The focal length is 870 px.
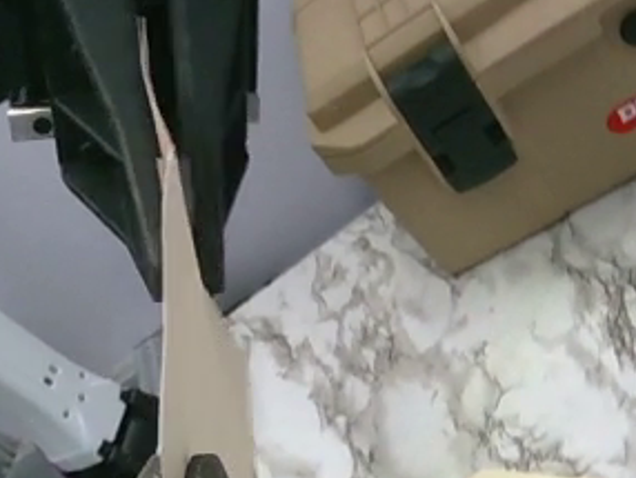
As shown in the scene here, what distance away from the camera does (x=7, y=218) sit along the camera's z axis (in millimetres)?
872

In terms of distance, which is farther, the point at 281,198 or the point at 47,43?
the point at 281,198

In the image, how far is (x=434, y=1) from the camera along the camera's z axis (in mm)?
621

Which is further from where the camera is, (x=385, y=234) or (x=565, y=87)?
(x=385, y=234)

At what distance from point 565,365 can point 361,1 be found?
0.310 metres

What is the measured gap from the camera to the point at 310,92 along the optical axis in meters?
0.649

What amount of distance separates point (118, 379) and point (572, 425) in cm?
53.9

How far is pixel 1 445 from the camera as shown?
980 millimetres

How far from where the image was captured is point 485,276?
0.739 meters

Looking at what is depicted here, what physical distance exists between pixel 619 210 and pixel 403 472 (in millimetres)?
263

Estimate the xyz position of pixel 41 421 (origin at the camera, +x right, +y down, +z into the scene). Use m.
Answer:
(-0.197, 0.129, 0.595)

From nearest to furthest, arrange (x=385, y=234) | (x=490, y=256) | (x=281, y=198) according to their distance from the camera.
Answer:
(x=490, y=256)
(x=385, y=234)
(x=281, y=198)

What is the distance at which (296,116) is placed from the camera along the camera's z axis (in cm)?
88.0

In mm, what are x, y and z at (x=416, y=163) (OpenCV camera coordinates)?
(70, -53, 654)

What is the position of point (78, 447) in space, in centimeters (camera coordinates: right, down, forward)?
(-17.3, 15.1, 60.8)

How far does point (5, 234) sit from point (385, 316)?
15.79 inches

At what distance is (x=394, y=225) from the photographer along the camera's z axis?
0.858m

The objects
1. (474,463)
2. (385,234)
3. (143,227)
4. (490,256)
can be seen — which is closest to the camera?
(143,227)

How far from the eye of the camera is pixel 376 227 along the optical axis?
87.3cm

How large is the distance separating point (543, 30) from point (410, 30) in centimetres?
8.6

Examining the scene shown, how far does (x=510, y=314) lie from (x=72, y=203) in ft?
1.480

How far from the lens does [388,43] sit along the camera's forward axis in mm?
623

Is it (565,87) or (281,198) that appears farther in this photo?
(281,198)
